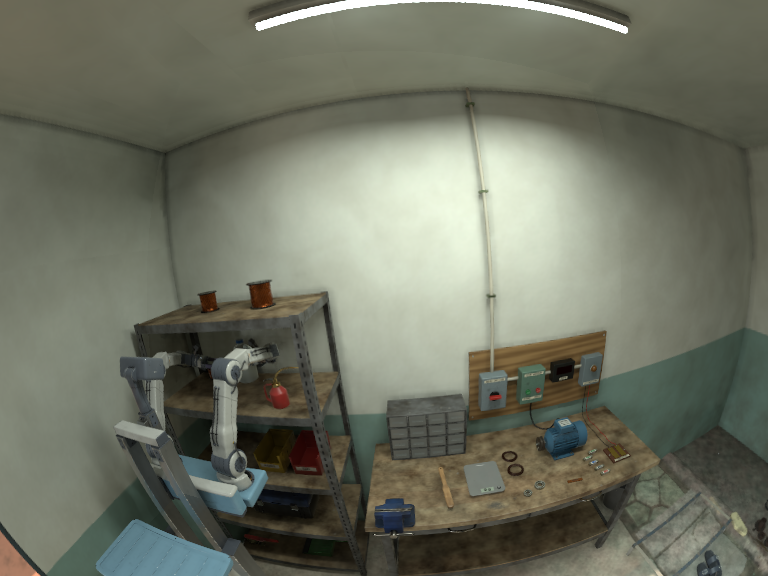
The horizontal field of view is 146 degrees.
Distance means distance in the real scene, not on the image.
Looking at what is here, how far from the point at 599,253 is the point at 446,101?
1.135 m

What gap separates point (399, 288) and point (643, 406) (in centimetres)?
199.2

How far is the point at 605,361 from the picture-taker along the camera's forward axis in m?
1.449

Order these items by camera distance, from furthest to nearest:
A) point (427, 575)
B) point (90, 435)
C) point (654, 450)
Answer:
point (654, 450)
point (427, 575)
point (90, 435)

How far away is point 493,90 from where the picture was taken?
4.059 ft

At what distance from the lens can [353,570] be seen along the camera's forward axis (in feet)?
4.295

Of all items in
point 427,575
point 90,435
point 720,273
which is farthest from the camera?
point 720,273

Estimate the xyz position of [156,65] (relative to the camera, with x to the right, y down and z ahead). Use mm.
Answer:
(-775, -758, 617)

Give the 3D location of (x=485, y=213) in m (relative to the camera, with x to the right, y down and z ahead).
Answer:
(0.472, -0.347, 1.324)

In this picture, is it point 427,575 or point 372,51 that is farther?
point 427,575

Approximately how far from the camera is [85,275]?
2.809ft

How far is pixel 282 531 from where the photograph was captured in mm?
1262

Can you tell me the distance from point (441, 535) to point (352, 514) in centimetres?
58.6

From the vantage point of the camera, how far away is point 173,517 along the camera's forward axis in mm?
710

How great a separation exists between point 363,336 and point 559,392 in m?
1.177

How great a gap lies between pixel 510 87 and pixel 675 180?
130.3 cm

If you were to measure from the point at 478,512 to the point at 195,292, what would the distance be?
72.11 inches

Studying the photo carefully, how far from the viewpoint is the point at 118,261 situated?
1.067m

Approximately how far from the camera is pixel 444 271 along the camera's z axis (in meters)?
1.416

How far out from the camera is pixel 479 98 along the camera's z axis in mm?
1255

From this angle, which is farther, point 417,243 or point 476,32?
point 417,243

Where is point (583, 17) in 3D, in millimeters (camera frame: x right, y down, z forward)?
(604, -818, 502)

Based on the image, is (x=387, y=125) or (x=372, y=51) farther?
(x=387, y=125)
